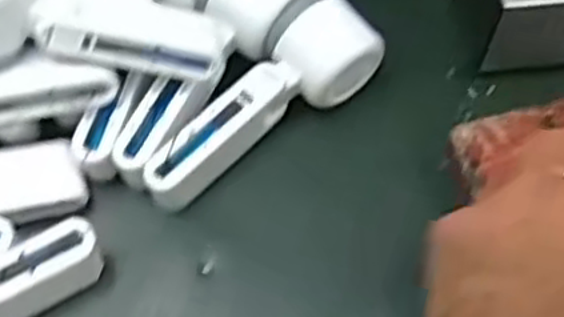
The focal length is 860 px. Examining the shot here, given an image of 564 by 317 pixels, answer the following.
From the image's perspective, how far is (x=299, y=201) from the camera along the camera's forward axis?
1.743ft

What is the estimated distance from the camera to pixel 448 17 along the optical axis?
0.578 m

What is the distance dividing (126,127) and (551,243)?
24.9 cm

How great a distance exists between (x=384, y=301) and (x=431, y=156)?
0.099 metres

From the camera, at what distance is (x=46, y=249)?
1.529 feet

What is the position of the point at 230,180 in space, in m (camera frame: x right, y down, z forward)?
(-0.032, 0.013, 0.530)

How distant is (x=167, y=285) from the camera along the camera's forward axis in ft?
1.637

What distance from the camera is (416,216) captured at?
53.0 centimetres

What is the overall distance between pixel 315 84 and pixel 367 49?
38 millimetres

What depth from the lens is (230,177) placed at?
531 mm

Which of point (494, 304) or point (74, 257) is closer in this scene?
point (494, 304)

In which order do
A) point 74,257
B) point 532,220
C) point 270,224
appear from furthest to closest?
1. point 270,224
2. point 74,257
3. point 532,220

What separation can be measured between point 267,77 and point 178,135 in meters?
0.064

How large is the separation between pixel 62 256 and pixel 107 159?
6.4 cm

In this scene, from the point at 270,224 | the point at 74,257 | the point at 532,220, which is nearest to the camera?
the point at 532,220

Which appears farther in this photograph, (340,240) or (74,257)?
(340,240)

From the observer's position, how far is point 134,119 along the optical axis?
0.505 metres

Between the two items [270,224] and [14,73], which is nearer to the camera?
[14,73]

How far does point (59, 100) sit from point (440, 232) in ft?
0.727

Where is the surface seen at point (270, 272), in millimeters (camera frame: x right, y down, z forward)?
(-7, 66, 507)

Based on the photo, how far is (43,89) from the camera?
47.4 centimetres

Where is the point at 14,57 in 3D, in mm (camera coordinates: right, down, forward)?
(-149, -56, 469)

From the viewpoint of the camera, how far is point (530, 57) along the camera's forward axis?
1.825ft
